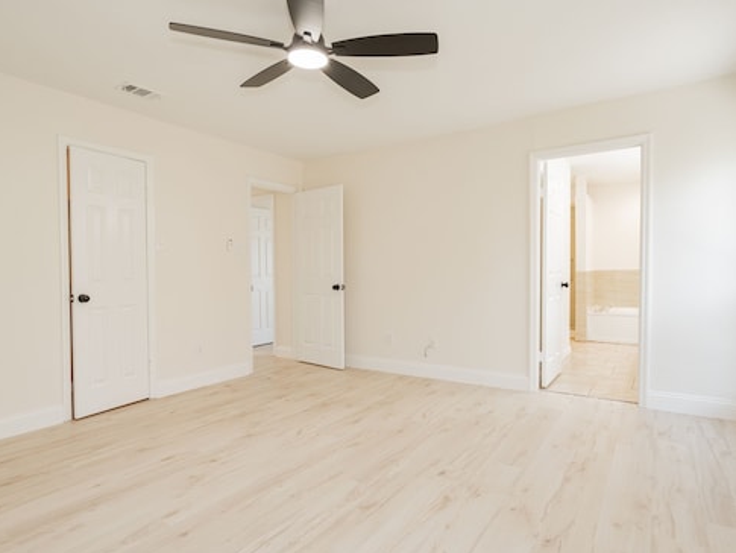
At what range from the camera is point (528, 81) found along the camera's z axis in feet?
10.8

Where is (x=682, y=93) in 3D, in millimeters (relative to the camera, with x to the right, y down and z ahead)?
(2450, -1428, 3461)

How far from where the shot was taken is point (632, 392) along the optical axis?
410 cm

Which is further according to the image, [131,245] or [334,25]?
[131,245]

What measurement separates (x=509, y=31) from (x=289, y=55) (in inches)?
52.1

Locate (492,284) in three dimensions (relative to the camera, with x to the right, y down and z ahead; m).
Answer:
(1.23, 0.08, 4.33)

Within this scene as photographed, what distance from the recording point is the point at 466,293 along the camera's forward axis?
4.49 metres

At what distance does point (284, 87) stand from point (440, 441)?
2.85 m

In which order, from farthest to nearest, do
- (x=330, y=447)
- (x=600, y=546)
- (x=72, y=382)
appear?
(x=72, y=382)
(x=330, y=447)
(x=600, y=546)

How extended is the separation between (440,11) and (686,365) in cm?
323

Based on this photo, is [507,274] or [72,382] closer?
[72,382]

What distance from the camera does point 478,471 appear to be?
2552 mm

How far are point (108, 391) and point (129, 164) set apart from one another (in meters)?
1.98

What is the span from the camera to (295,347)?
5.62 metres

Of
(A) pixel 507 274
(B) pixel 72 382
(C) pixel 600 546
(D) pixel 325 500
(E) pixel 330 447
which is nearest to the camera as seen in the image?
(C) pixel 600 546

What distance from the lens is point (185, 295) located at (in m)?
4.27

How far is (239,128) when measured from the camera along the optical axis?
426 centimetres

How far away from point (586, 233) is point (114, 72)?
22.2 ft

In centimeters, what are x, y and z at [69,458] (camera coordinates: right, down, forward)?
(-191, 116, 271)

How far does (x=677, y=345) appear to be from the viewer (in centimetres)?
353

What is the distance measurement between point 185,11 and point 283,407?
9.63 feet

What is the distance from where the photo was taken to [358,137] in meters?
4.65

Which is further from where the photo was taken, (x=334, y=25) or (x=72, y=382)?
(x=72, y=382)
